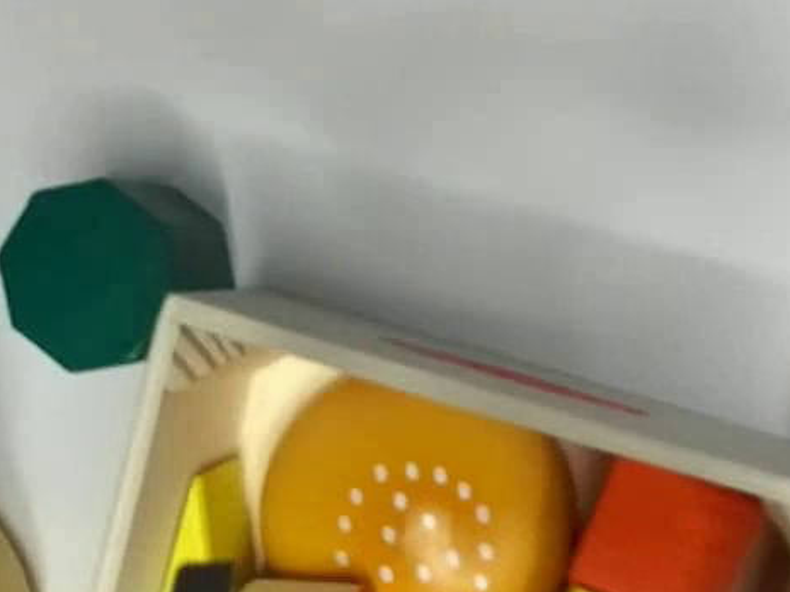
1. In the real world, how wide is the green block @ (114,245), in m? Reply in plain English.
For the green block @ (114,245), the width is 0.049 m.
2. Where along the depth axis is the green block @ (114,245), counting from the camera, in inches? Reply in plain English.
Looking through the camera, the green block @ (114,245) is about 9.6 in away.
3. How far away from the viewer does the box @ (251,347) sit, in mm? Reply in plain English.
The box @ (251,347) has a depth from the camera of 245 mm.
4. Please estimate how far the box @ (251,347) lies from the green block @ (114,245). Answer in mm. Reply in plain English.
The estimated distance from the green block @ (114,245) to the box @ (251,347) is 33 mm.
